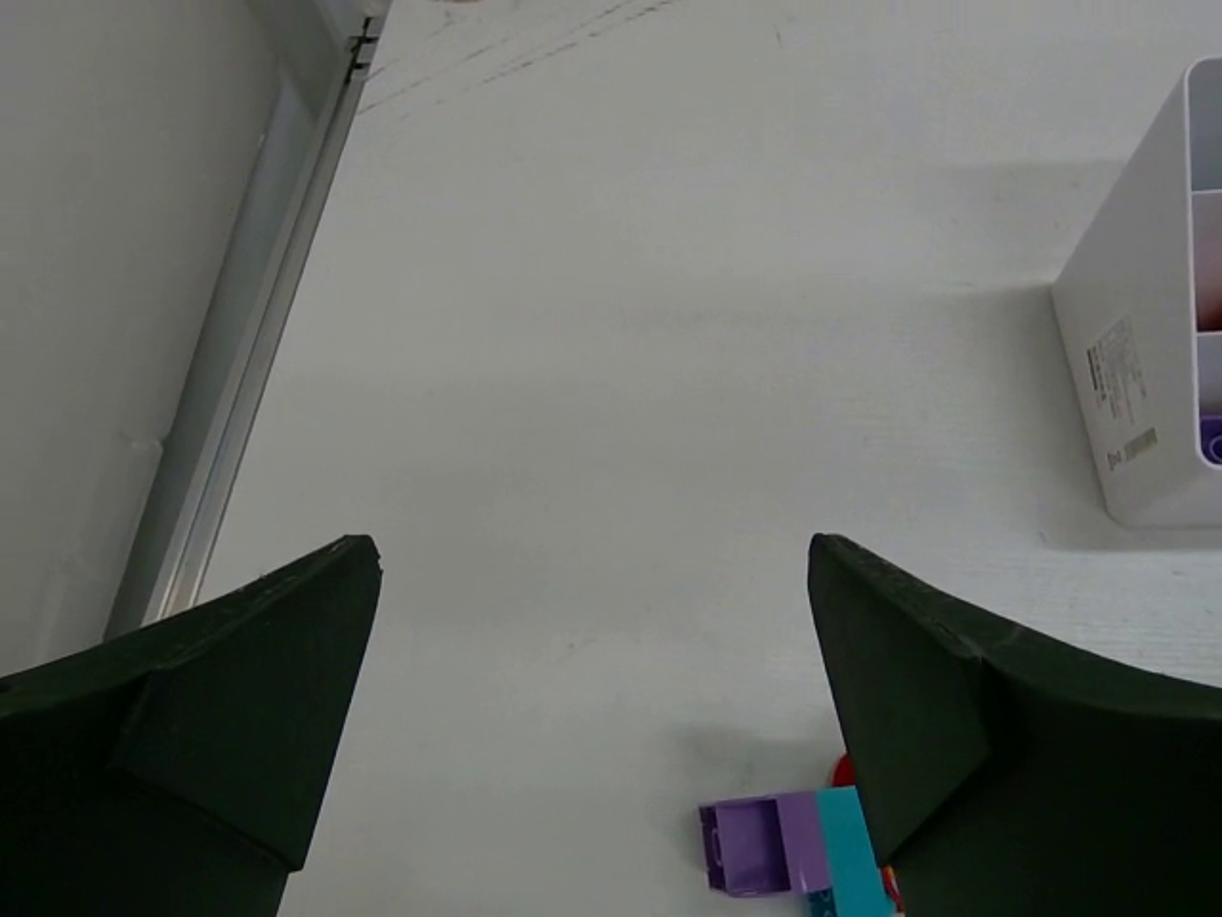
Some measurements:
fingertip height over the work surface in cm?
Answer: 21.2
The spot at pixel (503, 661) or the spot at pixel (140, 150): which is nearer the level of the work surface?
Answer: spot at pixel (503, 661)
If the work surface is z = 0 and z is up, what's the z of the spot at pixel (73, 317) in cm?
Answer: 4.1
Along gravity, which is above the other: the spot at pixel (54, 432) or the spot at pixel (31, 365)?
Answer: spot at pixel (31, 365)
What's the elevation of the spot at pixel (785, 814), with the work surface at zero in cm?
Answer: 5.6
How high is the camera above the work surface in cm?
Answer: 35.4
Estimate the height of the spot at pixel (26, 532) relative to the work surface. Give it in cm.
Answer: 2.1
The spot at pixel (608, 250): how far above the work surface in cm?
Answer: 0.0
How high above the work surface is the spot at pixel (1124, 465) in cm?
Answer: 2.5
